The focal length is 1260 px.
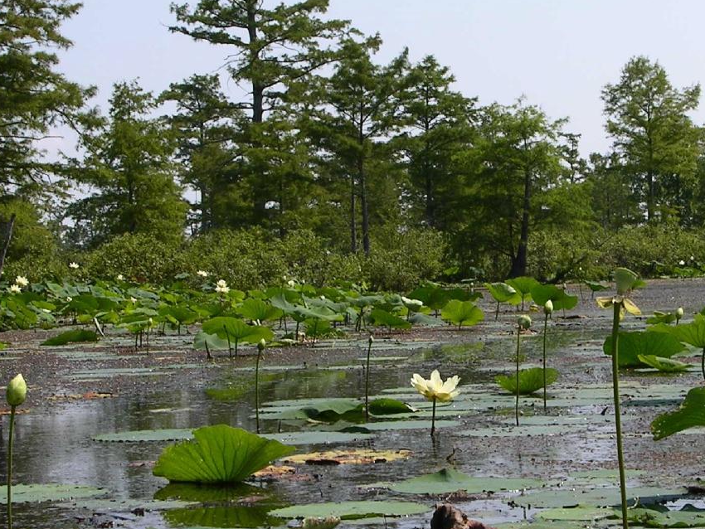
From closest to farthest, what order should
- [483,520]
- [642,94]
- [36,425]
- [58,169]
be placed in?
[483,520] → [36,425] → [58,169] → [642,94]

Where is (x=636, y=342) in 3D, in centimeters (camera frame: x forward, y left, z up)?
(551, -126, -35)

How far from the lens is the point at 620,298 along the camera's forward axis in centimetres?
242

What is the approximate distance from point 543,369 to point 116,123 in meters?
30.7

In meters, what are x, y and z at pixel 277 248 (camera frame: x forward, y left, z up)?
(22.18, 1.29, 0.28)

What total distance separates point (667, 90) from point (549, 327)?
28.7 m

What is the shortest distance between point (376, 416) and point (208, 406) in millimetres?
1211

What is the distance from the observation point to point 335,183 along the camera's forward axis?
38451 millimetres

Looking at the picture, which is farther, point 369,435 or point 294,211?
point 294,211

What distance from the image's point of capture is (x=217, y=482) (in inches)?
156

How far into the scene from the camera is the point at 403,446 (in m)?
4.79

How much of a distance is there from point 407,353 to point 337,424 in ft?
15.2

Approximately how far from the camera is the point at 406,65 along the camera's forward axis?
1316 inches

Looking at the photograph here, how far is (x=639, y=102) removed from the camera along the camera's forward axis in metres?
40.1

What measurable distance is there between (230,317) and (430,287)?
4028 mm

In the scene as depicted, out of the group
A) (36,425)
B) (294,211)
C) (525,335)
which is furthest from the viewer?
(294,211)

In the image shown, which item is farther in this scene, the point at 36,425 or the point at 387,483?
the point at 36,425

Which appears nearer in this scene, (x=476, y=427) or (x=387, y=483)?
(x=387, y=483)

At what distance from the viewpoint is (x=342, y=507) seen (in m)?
3.32

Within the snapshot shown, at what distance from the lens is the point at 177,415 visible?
5.99m

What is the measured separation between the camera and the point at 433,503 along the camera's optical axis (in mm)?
3495

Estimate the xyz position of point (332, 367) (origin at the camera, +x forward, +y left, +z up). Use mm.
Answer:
(8753, 137, -715)

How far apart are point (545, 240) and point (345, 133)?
353 inches
